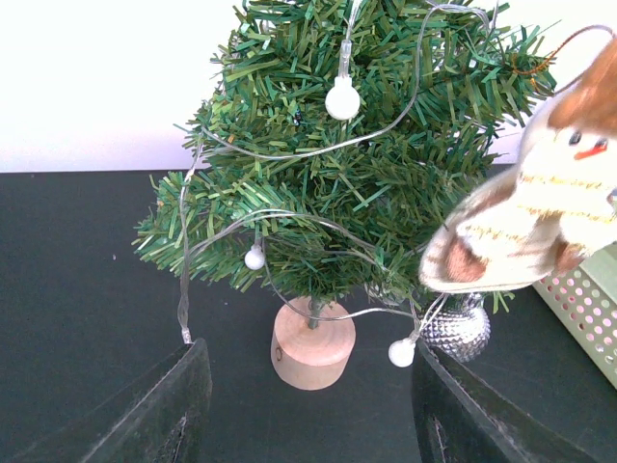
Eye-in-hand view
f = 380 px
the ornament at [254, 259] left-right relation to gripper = left
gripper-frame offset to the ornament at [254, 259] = left: 1.7 in / down: 2.5 in / forward: 6.5 in
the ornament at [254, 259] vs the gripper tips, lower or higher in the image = higher
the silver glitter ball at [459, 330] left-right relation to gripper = right
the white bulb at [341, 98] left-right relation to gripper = right
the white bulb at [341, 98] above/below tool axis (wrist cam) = up: 2.1 in
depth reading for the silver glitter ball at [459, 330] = 9.3 in
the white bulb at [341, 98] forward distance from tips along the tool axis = 4.0 in
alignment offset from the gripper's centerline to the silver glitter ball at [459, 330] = right: 3.6 in / down: 3.4 in
